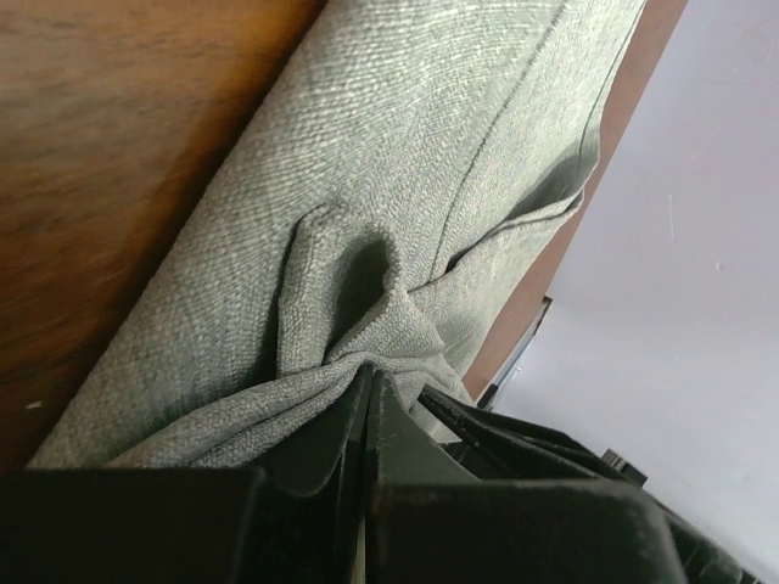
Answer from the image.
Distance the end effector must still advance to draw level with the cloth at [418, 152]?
2.1 cm
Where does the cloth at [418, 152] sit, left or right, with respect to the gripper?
Right
